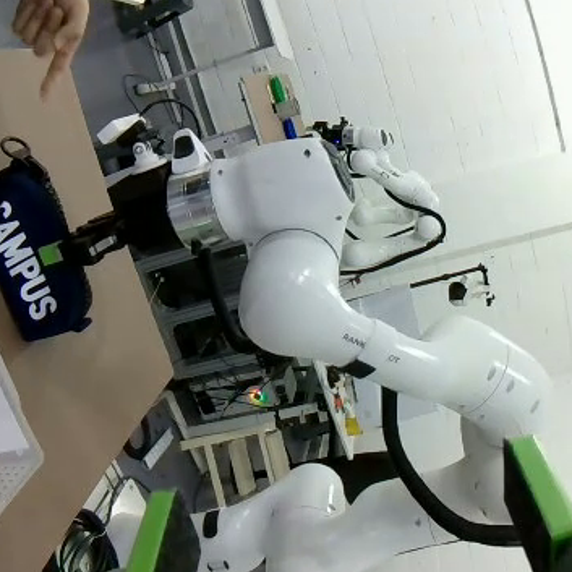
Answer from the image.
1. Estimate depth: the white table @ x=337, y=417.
102.7 inches.
